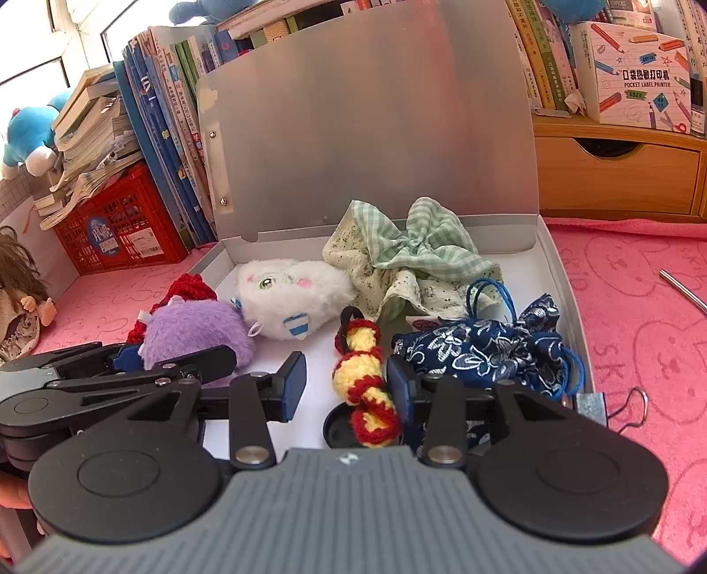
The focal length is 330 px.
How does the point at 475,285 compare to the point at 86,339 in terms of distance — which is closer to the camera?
the point at 475,285

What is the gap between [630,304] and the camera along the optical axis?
164mm

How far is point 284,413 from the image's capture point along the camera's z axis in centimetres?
9.0

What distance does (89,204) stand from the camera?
390 millimetres

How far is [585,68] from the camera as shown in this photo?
191 mm

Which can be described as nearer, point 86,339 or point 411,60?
point 411,60

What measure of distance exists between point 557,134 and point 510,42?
3.55 inches

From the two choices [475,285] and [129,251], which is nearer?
[475,285]

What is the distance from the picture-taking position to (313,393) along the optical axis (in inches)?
7.26

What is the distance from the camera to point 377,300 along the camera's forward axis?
20.3 cm

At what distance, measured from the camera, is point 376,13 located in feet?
0.683

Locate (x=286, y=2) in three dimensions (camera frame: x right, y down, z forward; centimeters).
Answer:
(-6.2, -26.9, 22.7)

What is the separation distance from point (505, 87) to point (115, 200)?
48.2 centimetres

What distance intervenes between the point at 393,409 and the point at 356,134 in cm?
22.3

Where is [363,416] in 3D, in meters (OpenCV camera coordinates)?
(0.005, 0.058, 0.132)

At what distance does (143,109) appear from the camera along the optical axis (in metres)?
0.291

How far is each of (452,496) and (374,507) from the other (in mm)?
13

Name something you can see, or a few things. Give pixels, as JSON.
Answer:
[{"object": "metal clip", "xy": [620, 409]}, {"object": "thin metal stick", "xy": [683, 289]}]
